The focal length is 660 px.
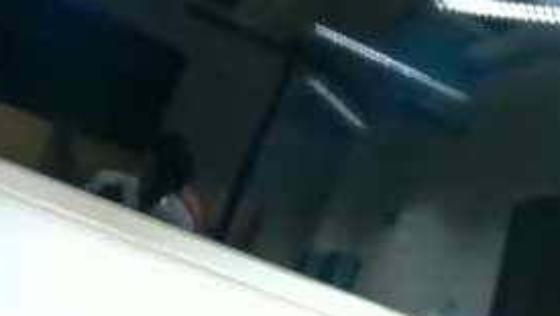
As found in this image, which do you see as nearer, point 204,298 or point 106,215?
point 106,215

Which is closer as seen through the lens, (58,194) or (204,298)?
(58,194)

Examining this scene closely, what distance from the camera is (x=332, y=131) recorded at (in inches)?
25.14

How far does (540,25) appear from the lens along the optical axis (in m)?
0.666

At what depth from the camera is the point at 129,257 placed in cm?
66.0

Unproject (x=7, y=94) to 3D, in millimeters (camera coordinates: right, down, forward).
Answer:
(-235, -55, 567)

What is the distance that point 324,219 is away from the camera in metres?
0.651

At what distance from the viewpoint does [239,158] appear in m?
0.623

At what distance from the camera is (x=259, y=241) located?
0.642 m

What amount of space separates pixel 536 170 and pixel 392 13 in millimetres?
222

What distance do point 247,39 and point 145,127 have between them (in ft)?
0.403

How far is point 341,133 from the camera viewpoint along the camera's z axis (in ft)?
2.101

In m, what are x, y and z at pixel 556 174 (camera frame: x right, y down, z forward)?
(0.286, 0.016, 0.685)

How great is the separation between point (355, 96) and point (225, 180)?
5.84 inches

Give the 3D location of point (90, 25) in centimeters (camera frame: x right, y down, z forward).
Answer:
(-16.7, -11.7, 57.5)

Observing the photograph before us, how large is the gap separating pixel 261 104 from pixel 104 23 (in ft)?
0.525

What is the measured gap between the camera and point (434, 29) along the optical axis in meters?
0.647

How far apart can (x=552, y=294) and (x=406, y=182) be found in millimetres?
202

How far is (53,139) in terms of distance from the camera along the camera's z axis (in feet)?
1.907

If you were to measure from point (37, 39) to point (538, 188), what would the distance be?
1.667 feet
